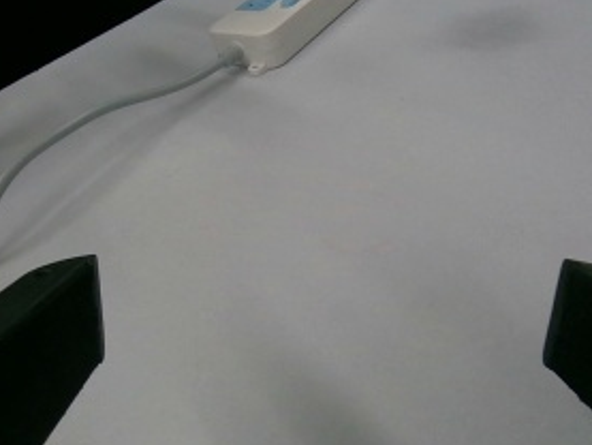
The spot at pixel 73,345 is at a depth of 8.2 centimeters.
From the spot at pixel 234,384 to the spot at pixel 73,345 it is 10.7 centimeters.
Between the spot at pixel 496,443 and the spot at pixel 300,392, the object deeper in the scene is the spot at pixel 300,392.
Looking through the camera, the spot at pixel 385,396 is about 16.0 centimeters away.
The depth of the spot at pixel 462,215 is 20.6 centimeters.
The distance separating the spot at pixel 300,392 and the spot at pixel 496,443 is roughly 6.6 centimeters.
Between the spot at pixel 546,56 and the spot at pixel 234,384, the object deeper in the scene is the spot at pixel 546,56.
